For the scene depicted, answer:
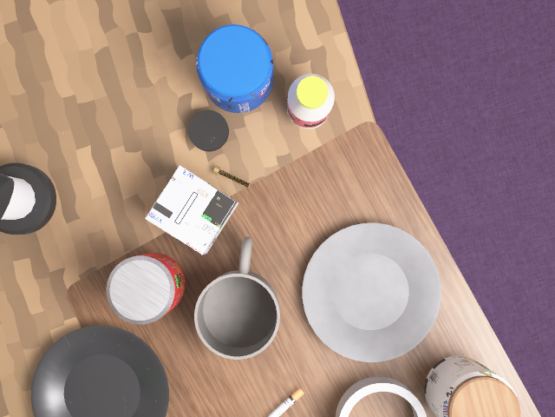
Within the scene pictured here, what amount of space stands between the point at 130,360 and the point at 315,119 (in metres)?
0.326

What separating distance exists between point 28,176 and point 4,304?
0.144 m

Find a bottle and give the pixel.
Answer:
(310,101)

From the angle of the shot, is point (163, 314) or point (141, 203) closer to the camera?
point (163, 314)

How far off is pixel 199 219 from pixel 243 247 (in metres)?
0.052

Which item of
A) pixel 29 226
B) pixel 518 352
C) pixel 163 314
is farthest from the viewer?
pixel 518 352

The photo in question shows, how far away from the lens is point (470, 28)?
191.6 cm

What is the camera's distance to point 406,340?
3.574ft

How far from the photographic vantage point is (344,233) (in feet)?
3.574

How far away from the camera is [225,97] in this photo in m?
1.002

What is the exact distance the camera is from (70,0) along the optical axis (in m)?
1.111

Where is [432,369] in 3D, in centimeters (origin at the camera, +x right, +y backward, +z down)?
(16.5, -109.1, 17.1)

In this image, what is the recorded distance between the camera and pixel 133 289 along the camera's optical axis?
982 millimetres

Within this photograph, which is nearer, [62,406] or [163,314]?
[163,314]

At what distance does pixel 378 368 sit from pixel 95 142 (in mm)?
390

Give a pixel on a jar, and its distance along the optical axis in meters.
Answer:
(235, 68), 0.985 meters

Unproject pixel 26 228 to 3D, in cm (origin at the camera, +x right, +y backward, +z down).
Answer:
(-26.2, -107.1, 2.1)

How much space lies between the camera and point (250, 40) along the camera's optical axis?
98.6cm

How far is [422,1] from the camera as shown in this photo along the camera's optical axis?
1917 millimetres
